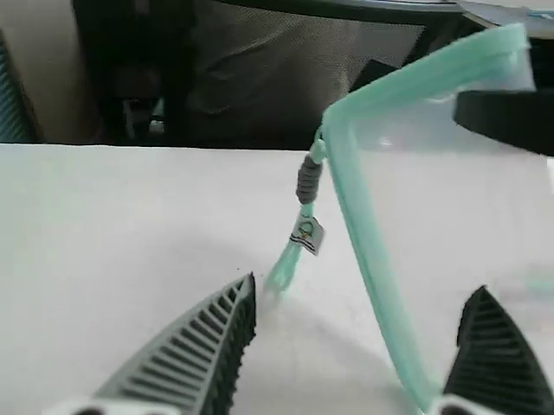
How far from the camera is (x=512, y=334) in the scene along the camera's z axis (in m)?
0.087

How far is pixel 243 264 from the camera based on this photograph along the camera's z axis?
0.317 m

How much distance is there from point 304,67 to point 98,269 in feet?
1.466

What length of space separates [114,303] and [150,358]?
0.216m

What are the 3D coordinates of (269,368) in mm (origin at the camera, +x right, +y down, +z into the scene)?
(1, 110, 263)

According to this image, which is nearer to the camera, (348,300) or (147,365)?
(147,365)

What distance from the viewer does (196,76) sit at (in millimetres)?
613

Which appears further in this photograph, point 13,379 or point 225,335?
point 13,379

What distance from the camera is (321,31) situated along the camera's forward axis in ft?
1.863

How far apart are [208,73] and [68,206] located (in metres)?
0.347

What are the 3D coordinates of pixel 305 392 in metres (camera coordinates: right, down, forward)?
(0.024, 0.122, 0.255)

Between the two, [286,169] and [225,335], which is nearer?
[225,335]

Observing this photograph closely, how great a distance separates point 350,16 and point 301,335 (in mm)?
440

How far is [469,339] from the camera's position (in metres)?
0.091

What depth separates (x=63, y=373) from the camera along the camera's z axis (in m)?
0.244

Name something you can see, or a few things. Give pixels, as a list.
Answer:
- pouch [433,147]

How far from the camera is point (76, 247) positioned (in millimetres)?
310

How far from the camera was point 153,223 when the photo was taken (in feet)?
1.102
